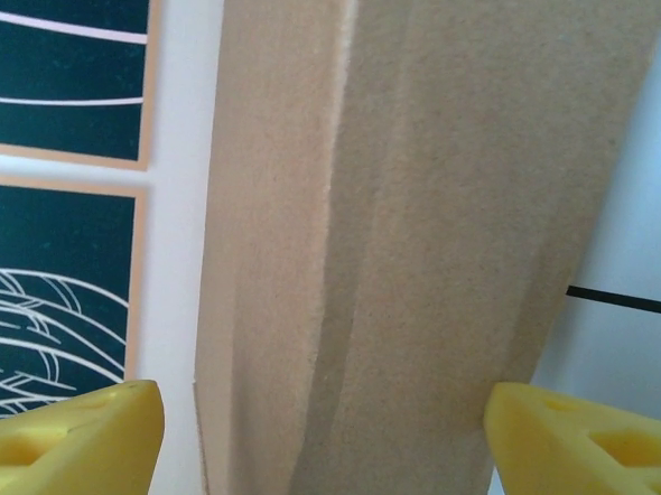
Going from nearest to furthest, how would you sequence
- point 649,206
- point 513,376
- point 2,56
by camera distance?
point 513,376 < point 649,206 < point 2,56

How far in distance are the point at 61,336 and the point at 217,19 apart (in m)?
0.426

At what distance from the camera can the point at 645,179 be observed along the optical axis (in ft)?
0.489

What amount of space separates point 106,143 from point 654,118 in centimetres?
51.6

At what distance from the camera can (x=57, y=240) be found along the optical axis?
0.489 m

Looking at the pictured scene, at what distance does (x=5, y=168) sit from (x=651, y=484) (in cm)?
56.9

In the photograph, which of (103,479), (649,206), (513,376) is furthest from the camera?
(649,206)

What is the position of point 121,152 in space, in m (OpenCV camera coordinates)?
(-0.245, -0.111, 0.511)

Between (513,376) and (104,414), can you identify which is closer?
(104,414)

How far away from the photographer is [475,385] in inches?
3.80

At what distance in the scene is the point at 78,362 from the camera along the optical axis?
0.511 metres

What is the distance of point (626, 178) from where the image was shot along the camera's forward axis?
0.154 meters

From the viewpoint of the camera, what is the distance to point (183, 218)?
0.551 metres

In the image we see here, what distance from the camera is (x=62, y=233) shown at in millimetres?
490

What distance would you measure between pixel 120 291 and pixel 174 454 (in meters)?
0.227

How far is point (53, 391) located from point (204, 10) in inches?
19.28

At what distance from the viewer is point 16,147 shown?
46.2cm

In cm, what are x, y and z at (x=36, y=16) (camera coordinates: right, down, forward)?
(-31.5, -24.8, 45.9)

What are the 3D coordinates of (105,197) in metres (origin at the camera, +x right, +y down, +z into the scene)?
(-0.262, -0.058, 0.508)

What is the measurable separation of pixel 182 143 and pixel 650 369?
0.518m

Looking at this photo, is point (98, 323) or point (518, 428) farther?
point (98, 323)

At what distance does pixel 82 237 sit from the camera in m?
0.500
